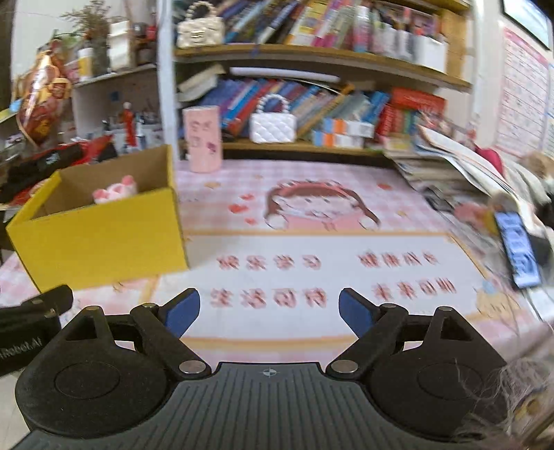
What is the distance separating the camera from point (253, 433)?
37 millimetres

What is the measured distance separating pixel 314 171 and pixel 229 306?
0.45 metres

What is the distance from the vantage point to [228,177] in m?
0.59

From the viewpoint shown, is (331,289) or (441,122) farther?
(441,122)

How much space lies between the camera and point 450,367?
48 mm

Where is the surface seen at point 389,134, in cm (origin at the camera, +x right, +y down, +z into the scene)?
(39.6, -31.3, 73.6)

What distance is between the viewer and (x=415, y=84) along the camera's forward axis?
2.398 ft

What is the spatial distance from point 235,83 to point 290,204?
44.2cm

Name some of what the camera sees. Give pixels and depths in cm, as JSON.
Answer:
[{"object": "pink checked tablecloth", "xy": [311, 215], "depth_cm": 44.9}]

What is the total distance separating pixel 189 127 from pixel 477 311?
65.9 centimetres

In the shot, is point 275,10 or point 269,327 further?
point 275,10

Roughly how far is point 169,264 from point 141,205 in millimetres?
91

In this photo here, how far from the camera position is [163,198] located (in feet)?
0.86

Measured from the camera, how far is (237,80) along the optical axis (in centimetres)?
66.4

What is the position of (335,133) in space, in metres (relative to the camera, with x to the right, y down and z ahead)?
(0.192, -0.275, 0.682)

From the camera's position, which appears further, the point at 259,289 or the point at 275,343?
the point at 259,289

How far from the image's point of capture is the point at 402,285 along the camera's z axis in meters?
0.30

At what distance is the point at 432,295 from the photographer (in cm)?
28.4
